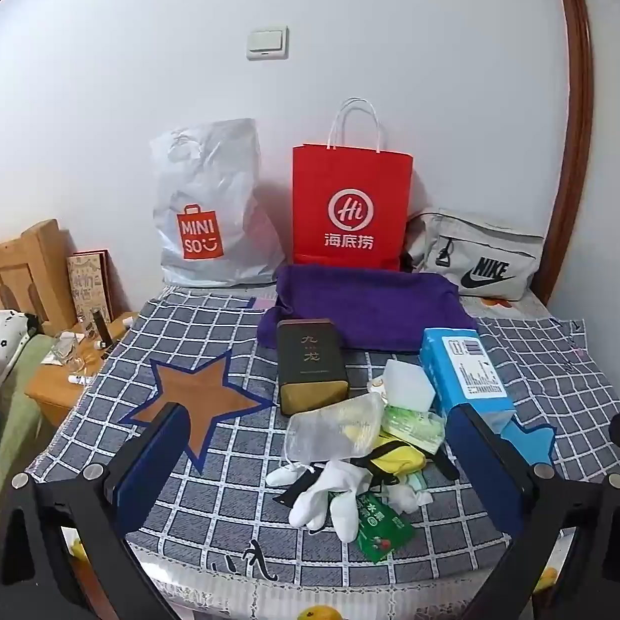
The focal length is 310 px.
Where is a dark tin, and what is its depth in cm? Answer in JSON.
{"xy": [309, 365], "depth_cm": 35.1}
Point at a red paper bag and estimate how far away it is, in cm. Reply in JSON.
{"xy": [351, 206], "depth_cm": 55.9}
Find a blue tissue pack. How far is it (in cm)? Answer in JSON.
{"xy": [466, 370], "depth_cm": 35.8}
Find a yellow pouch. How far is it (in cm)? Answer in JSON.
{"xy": [394, 458], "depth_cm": 27.1}
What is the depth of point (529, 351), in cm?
48.4
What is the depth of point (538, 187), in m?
0.615
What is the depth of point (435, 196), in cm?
65.6
